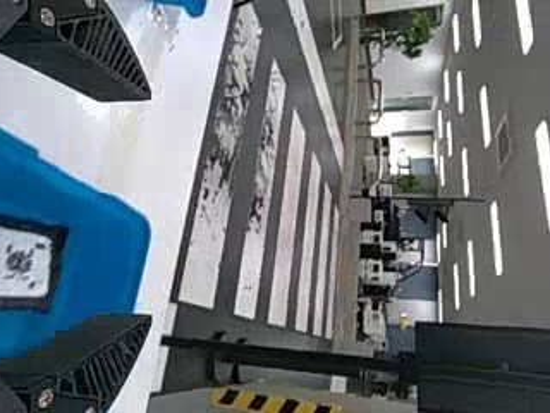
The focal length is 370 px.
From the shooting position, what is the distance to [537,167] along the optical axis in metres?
4.457

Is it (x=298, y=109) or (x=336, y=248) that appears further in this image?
(x=336, y=248)

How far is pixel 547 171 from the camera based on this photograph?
4.032 metres

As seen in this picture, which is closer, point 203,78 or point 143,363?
point 143,363

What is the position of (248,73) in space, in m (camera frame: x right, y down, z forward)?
(-0.200, -1.012, 2.831)

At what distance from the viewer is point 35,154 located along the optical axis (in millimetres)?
309

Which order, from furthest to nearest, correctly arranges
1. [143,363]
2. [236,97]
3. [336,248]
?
[336,248] > [236,97] > [143,363]

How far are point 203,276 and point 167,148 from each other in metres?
1.694

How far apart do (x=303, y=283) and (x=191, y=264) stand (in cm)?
246.4

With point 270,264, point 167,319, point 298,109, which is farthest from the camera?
point 298,109

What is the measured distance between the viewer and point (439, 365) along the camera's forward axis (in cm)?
133.8

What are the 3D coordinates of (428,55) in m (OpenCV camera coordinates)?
(3.951, -3.868, 9.382)

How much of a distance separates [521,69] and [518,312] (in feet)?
10.982

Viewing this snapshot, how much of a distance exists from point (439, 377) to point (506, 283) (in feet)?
17.099

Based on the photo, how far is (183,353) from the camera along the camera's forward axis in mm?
2000

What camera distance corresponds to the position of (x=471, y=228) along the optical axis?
26.094ft

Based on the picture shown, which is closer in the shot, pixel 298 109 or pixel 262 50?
pixel 262 50

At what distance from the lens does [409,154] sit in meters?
10.090

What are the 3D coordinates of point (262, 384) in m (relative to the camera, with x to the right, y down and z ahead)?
(-0.087, 1.222, 2.564)

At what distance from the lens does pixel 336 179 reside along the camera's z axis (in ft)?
21.186

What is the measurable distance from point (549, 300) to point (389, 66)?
7.347 metres

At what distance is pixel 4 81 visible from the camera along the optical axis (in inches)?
14.10

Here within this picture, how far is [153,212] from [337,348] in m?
6.422
